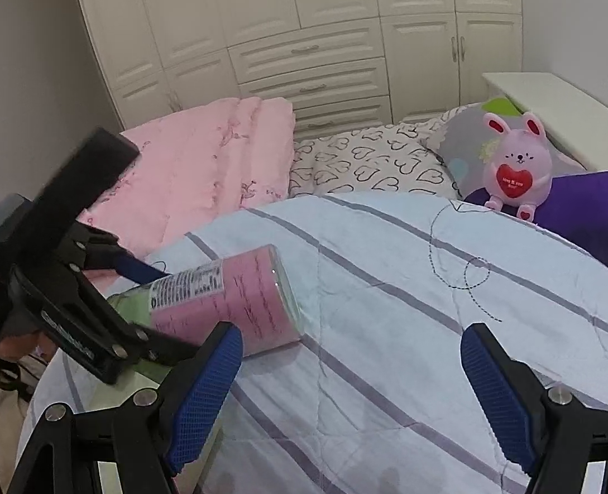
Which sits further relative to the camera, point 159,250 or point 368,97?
point 368,97

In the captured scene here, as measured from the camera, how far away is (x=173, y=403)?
76 mm

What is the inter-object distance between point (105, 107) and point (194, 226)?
10.291ft

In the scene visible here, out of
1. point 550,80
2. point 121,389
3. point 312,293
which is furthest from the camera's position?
point 550,80

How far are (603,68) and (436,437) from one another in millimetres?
1444

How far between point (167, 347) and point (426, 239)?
21.1cm

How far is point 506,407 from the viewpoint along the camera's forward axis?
0.07 metres

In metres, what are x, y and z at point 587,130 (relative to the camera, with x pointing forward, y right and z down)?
(0.756, 0.868, -0.367)

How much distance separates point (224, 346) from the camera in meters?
0.10

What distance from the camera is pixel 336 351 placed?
221 millimetres

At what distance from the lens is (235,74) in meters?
1.65

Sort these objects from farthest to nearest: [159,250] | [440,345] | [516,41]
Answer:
[516,41] → [159,250] → [440,345]

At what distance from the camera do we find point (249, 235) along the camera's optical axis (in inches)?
13.10

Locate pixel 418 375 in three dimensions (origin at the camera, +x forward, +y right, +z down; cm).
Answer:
(19.2, 6.8, 7.9)

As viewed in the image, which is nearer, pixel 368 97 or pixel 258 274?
pixel 258 274

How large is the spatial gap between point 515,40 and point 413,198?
1.79 m

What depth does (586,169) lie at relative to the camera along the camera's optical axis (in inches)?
26.03

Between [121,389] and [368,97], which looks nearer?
[121,389]

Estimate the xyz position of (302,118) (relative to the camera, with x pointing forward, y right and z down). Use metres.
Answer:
(1.804, -0.019, -0.702)

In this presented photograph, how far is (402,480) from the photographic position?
14.8 centimetres

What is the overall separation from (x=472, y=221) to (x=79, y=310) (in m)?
0.29

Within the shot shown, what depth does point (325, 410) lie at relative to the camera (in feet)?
0.63

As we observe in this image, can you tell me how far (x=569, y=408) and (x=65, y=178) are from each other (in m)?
0.21
